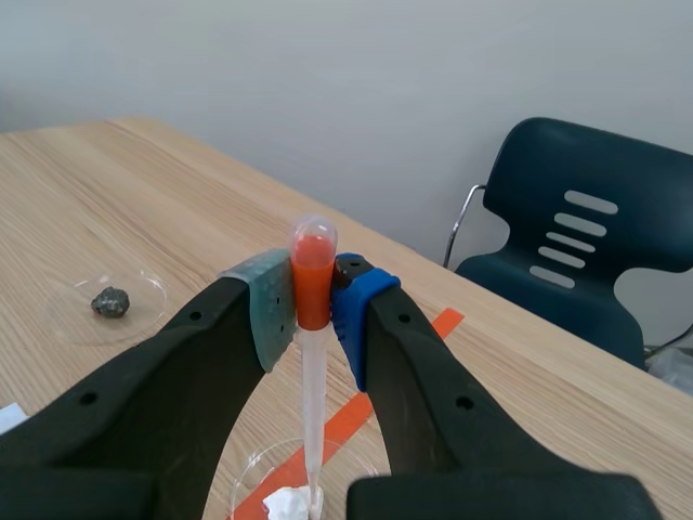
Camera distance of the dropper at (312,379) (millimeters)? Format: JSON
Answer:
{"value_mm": 126}
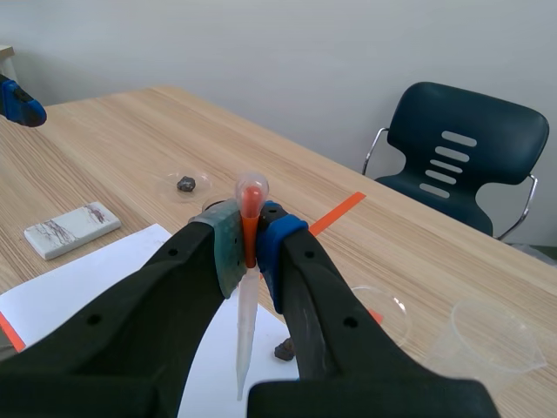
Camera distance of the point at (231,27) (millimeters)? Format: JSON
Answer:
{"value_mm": 1074}
